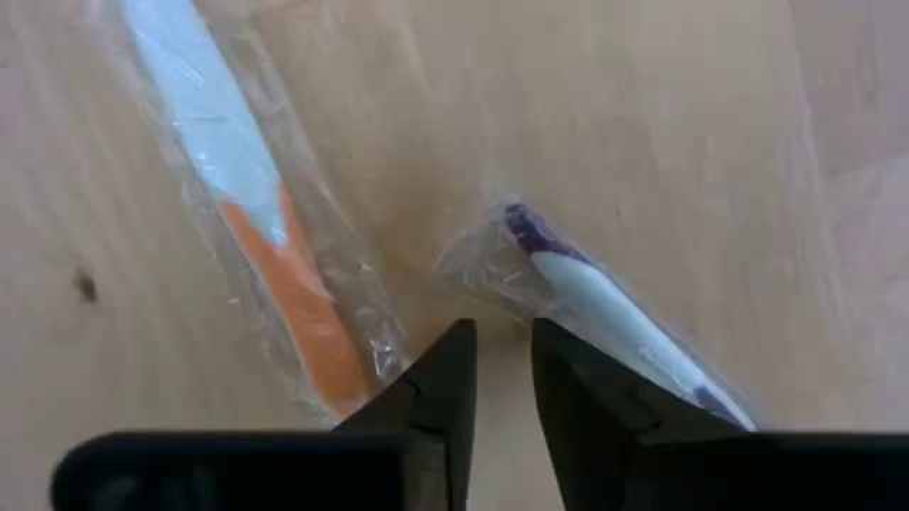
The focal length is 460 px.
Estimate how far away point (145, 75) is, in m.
0.091
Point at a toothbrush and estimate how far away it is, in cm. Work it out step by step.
Location: (188, 70)
Edges: (222, 214), (282, 184)
Size in pixels = sqrt((282 - 222)^2 + (214 - 184)^2) = 67 px
Real size: about 1.4 cm
Distance from the camera = focal length * real size / size in pixels = 460 * 1.4 / 67 = 9.6 cm
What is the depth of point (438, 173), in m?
0.104
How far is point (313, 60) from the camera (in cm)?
9.7
